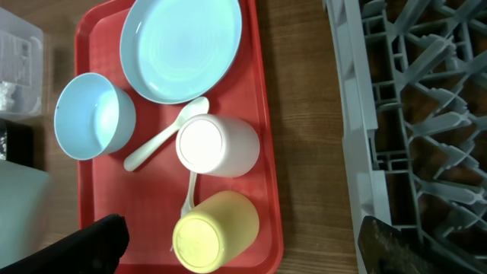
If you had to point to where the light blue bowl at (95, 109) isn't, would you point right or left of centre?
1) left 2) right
2) right
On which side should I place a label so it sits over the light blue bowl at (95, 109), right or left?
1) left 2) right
1) left
